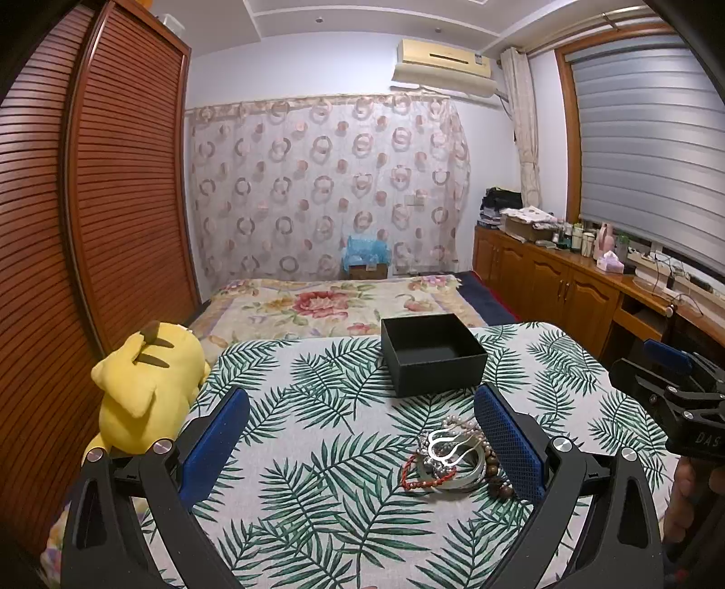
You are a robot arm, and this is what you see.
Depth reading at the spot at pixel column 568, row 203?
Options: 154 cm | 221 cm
154 cm
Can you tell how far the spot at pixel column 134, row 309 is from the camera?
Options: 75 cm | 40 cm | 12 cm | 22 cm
75 cm
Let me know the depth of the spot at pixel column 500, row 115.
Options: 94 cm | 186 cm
186 cm
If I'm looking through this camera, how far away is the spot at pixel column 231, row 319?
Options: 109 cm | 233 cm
109 cm
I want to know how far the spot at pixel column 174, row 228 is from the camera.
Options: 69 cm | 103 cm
103 cm
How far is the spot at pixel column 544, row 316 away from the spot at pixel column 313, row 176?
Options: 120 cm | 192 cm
192 cm
